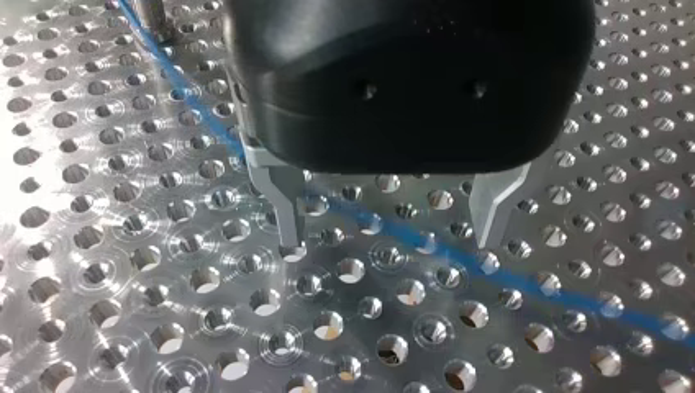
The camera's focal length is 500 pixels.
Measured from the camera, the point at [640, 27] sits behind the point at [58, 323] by 4.6 inches.
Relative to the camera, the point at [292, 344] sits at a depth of 5.7 inches.
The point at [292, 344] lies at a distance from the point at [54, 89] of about 5.6 inches.
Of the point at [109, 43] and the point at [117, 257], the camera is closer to the point at [117, 257].
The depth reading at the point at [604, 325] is 6.1 inches.
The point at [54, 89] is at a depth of 7.7 inches.
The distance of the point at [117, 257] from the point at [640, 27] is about 10.6 inches.
